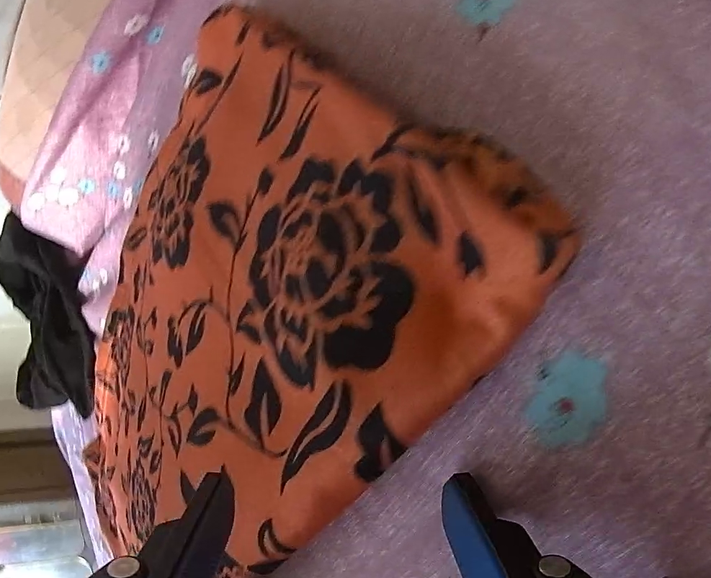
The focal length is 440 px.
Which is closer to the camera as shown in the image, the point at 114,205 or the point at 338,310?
the point at 338,310

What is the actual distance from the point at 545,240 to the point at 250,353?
11.2 cm

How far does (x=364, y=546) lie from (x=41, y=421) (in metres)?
1.345

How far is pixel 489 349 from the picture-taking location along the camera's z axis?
102 millimetres

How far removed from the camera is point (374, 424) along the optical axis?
116mm

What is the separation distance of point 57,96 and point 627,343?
21.41 inches

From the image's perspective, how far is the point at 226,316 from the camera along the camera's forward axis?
174 millimetres

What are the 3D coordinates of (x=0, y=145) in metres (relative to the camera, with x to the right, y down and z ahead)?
(-0.474, -0.224, 0.441)

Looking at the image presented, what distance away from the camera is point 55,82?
1.230 feet

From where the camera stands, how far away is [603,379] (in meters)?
0.089

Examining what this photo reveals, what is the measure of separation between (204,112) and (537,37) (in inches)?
6.71

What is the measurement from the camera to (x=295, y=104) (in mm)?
144

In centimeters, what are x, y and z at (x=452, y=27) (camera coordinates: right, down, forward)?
(3.4, -9.1, 13.1)

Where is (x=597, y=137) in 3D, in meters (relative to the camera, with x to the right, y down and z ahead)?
(0.060, -0.040, 0.095)

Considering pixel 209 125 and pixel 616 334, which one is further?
pixel 209 125

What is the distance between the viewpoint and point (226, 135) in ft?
0.588

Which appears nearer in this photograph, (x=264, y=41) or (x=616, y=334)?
(x=616, y=334)

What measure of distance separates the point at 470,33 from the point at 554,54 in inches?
1.31

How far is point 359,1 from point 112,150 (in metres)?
0.389

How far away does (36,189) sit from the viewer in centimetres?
44.7

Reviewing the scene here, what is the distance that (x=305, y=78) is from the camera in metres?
0.140

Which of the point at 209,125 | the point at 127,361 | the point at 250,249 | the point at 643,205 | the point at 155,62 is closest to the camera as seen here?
the point at 643,205

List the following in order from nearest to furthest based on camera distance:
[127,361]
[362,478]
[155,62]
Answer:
[362,478] < [127,361] < [155,62]
